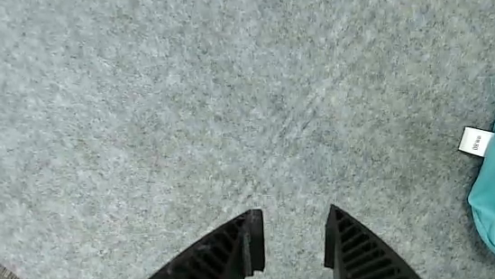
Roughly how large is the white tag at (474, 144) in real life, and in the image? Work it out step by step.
Actual span ≈ 1.4 cm
Edges: (471, 154), (479, 129)
Apparent span = √((479 − 471)² + (154 − 129)²) = 26 px
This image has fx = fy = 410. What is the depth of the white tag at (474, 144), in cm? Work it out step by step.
Depth = focal length × actual span ÷ apparent span = 410 × 1.4 ÷ 26 = 22.1 cm
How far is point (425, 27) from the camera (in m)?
0.219
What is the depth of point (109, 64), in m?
0.227
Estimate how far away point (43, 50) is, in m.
0.226
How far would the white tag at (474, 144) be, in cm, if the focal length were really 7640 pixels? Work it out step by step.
Depth = focal length × actual span ÷ apparent span = 7640 × 1.4 ÷ 26 = 411.4 cm
